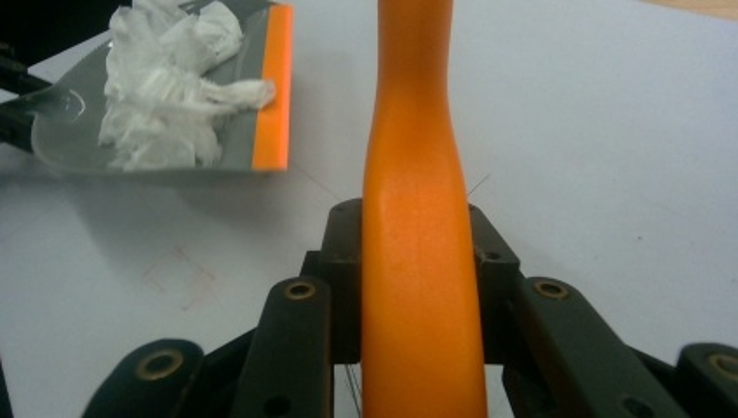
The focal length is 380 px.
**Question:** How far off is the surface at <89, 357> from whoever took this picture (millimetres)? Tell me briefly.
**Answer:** The estimated depth of the surface at <89, 357> from the camera is 201 mm.

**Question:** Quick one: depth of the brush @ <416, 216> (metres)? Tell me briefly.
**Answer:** From where the picture was taken, the brush @ <416, 216> is about 0.081 m away.

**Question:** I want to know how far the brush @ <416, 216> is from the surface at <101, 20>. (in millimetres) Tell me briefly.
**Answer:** Going straight from the brush @ <416, 216> to the surface at <101, 20> covers 553 mm.

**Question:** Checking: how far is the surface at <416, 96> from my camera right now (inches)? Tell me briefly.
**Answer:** The range from the camera to the surface at <416, 96> is 3.7 in.

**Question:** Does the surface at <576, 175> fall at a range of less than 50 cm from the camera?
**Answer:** Yes.

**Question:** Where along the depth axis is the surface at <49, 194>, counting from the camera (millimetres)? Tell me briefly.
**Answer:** The surface at <49, 194> sits 284 mm from the camera.

